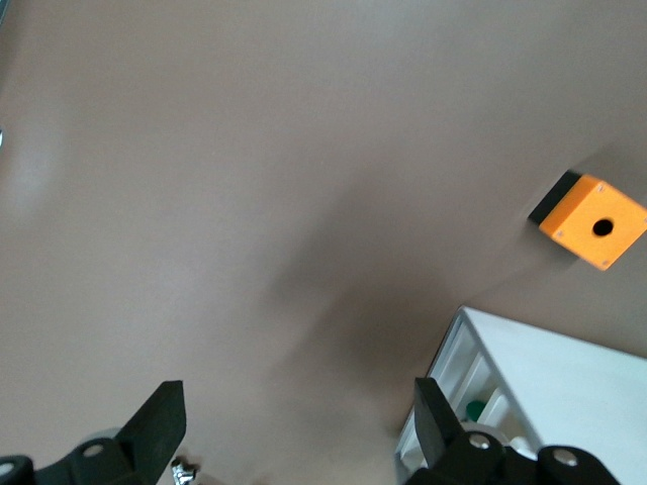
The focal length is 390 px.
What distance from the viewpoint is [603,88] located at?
0.41 metres

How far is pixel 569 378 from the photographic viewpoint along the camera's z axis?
42.5 centimetres

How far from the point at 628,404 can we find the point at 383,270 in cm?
29.7

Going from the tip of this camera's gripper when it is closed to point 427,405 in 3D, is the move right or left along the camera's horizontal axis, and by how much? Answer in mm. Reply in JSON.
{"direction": "right", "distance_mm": 44}

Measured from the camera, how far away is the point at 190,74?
0.43 meters

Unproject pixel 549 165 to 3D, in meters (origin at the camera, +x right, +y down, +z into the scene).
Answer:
(0.257, -0.091, 0.447)

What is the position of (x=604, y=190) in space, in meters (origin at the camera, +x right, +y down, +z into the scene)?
(0.282, -0.054, 0.393)

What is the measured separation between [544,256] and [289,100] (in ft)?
1.20

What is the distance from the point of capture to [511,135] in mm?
436

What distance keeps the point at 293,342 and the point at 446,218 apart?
0.27 metres

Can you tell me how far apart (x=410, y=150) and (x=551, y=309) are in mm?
290

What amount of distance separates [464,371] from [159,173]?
1.518 feet

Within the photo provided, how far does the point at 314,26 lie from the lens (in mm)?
404

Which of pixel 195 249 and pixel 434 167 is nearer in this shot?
pixel 434 167

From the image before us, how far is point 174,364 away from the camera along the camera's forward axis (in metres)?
0.59

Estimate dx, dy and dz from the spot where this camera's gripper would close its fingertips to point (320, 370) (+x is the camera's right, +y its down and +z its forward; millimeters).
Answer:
(3, 127, 413)

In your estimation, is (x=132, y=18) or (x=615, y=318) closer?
(x=132, y=18)

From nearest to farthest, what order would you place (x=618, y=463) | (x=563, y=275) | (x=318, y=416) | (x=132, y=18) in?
(x=618, y=463), (x=132, y=18), (x=563, y=275), (x=318, y=416)

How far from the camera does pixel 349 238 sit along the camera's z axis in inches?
19.45

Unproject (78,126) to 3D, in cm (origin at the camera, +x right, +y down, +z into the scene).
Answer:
(-29.2, -13.8, 45.6)

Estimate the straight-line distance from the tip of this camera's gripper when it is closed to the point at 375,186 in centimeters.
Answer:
33.6

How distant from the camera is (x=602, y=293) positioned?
0.51 metres

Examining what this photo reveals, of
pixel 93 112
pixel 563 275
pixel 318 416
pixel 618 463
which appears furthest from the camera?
pixel 318 416

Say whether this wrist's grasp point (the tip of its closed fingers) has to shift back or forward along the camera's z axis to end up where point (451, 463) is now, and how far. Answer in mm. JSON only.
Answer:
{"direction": "back", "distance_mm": 68}

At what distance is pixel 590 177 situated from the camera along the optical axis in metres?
0.41

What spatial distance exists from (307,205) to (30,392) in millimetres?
558
